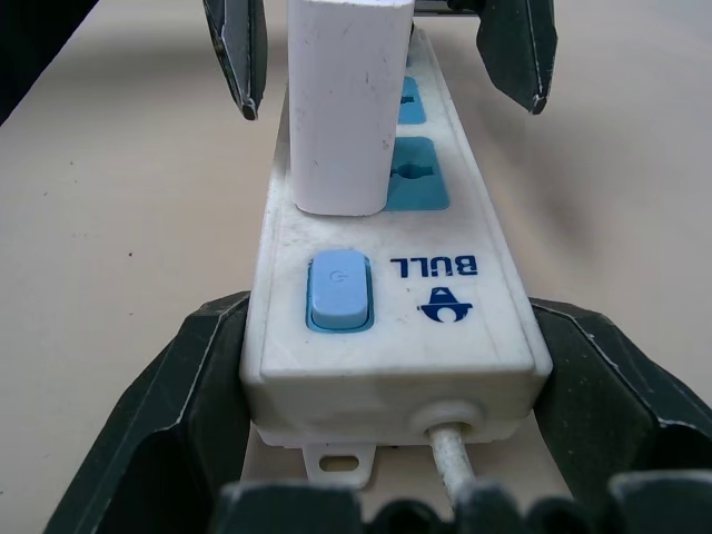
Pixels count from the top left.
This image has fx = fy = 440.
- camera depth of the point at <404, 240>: 94 mm
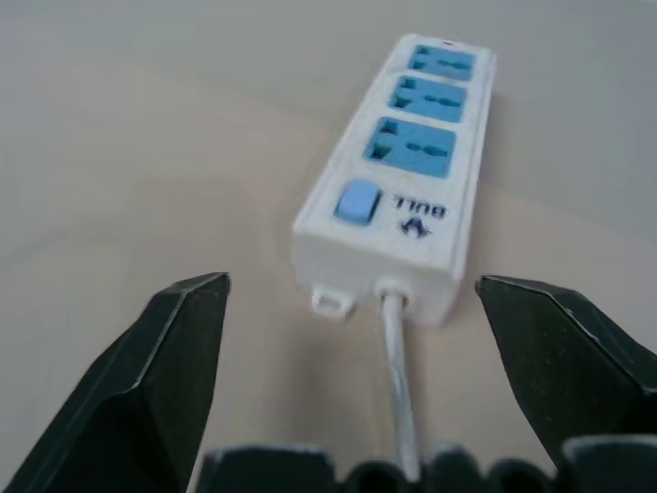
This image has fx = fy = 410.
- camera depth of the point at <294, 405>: 136 mm
